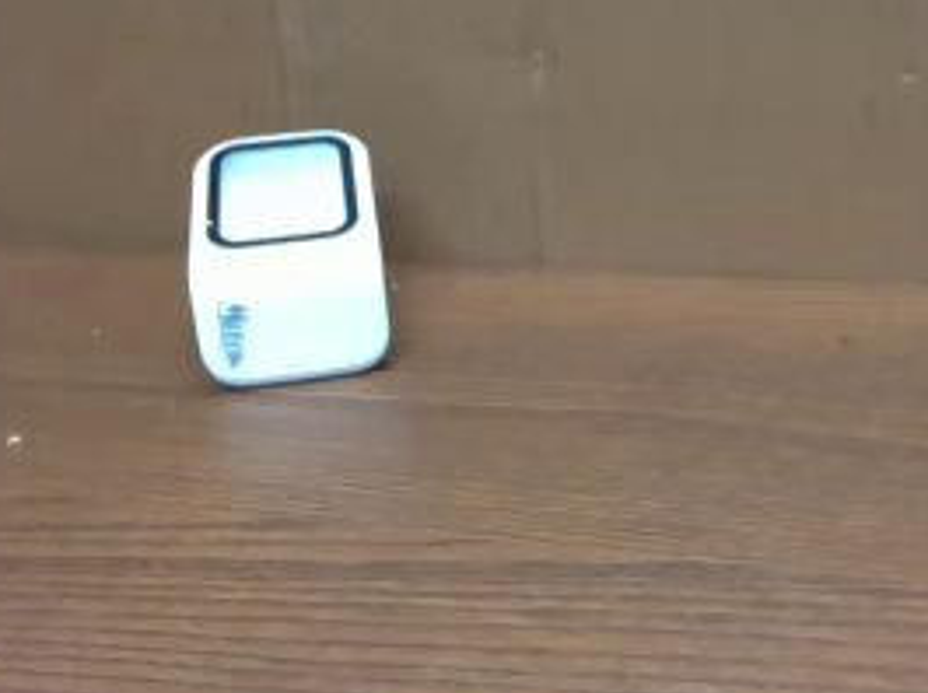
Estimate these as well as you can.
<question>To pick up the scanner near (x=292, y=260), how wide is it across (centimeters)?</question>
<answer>roughly 9.2 cm</answer>
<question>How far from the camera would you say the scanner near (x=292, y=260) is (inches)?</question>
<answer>roughly 20.8 in</answer>
